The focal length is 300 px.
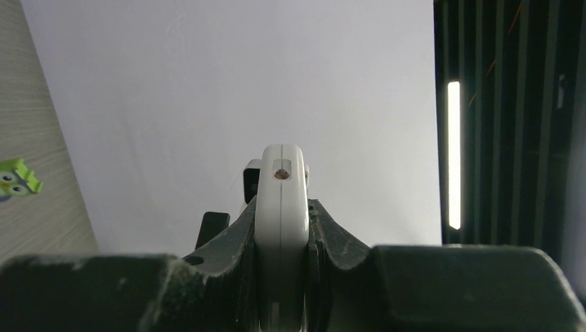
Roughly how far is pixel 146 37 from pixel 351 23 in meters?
0.480

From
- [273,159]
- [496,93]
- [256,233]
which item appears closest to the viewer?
[256,233]

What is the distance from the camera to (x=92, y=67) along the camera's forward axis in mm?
623

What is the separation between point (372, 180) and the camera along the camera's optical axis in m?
0.846

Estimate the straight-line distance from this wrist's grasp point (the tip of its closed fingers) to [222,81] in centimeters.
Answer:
61.0

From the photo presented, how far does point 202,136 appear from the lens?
0.708 m

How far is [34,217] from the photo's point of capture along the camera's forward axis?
0.471 m

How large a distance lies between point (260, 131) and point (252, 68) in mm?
150

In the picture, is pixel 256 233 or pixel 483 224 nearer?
pixel 256 233

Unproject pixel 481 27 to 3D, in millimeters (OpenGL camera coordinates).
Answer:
(1223, 905, -1917)

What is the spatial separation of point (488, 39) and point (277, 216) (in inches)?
95.61

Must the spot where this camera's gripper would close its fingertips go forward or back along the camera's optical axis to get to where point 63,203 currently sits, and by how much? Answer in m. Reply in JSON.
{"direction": "forward", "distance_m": 0.408}

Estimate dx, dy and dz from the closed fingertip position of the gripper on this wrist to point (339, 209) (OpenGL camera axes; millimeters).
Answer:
(134, -101, -690)

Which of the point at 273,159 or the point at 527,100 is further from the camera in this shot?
the point at 527,100

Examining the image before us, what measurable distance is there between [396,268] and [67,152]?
2.442ft

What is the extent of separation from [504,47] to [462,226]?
139.4 centimetres

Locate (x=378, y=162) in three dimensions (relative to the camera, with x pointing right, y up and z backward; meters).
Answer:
(0.240, 0.013, -0.840)

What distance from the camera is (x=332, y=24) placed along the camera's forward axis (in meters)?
0.732

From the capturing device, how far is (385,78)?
2.612 feet

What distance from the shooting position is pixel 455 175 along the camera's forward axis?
2.437 metres

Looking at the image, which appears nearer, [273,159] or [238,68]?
[273,159]

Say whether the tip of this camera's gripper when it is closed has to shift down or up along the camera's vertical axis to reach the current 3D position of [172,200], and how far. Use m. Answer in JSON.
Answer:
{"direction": "down", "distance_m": 0.064}

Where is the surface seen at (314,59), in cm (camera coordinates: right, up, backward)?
(5.2, 26.7, -73.9)

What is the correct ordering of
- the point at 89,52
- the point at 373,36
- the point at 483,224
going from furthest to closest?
1. the point at 483,224
2. the point at 373,36
3. the point at 89,52

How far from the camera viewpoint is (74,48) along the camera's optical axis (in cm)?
61.0

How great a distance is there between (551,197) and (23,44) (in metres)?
2.380

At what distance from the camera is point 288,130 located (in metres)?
0.758
